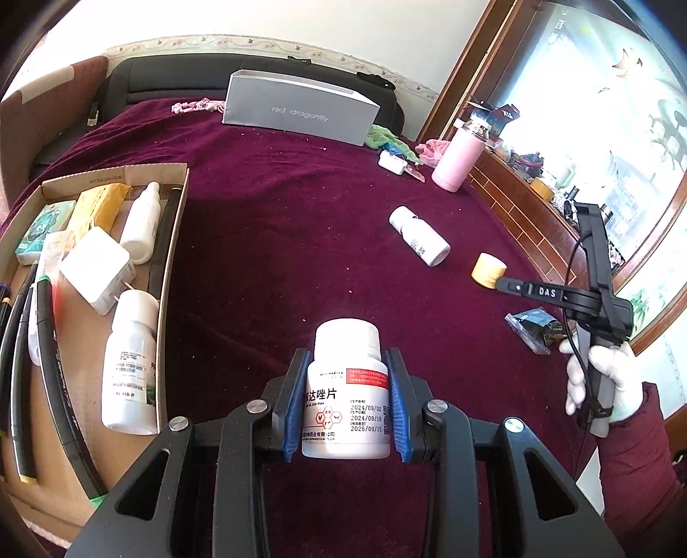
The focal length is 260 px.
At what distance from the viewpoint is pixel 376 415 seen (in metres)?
0.08

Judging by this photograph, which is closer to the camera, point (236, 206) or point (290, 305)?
point (290, 305)

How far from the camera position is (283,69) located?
100.4 centimetres

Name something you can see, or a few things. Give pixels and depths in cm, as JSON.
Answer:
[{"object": "box", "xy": [172, 240], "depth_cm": 14.4}, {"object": "pill bottle", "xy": [346, 387], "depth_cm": 8.5}]

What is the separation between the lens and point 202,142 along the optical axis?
29.7 cm

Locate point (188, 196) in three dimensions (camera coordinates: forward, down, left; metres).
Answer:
(0.226, -0.097, 0.162)

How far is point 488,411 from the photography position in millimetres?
188

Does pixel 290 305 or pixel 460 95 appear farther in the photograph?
pixel 460 95

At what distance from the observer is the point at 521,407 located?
0.664ft

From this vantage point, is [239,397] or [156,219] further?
[156,219]

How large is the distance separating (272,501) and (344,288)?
0.17m

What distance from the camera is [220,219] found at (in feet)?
0.72

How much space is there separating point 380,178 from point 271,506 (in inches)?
17.33

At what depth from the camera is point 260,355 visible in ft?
0.52

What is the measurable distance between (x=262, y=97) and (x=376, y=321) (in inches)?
16.40

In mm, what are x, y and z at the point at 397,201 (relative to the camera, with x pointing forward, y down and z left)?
(368, -131, -78)

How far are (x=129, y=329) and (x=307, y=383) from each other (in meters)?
0.10

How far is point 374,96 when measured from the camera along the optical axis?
122.1 cm
